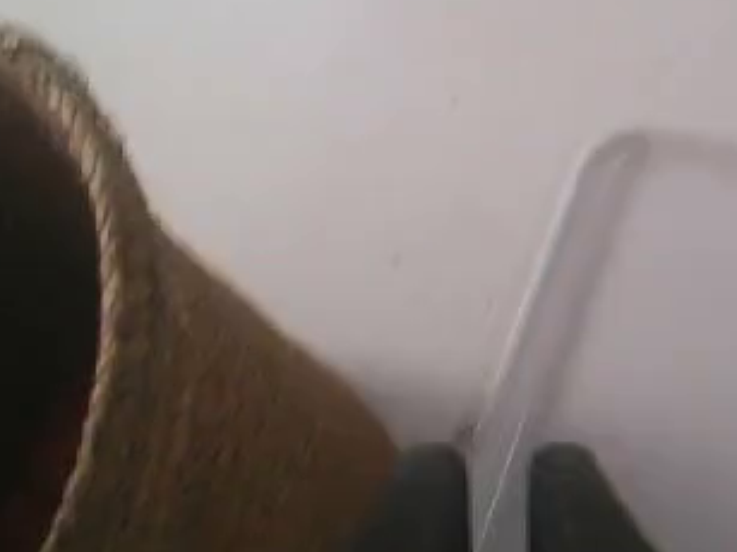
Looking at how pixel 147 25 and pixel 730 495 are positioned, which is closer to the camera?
pixel 730 495

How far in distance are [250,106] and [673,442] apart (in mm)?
277

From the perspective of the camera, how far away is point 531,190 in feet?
1.76

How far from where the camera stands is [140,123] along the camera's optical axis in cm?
62.9

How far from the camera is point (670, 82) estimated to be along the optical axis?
1.760ft

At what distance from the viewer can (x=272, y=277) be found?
0.56 meters

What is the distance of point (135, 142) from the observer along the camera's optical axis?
62.5 cm

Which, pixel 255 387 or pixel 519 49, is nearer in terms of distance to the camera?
pixel 255 387

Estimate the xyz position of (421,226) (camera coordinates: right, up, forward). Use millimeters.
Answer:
(24, 23, 547)

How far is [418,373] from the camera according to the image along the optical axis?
20.33 inches

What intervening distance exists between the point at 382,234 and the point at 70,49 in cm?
23.1

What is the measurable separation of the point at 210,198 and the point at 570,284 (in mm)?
191

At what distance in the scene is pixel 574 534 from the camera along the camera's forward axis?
0.326ft

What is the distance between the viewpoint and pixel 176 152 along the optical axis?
0.61m

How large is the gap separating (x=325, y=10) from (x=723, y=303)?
266 mm

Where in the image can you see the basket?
[195, 435]

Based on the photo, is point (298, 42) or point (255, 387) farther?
point (298, 42)

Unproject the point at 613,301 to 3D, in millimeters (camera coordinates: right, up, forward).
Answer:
(105, -11, 501)
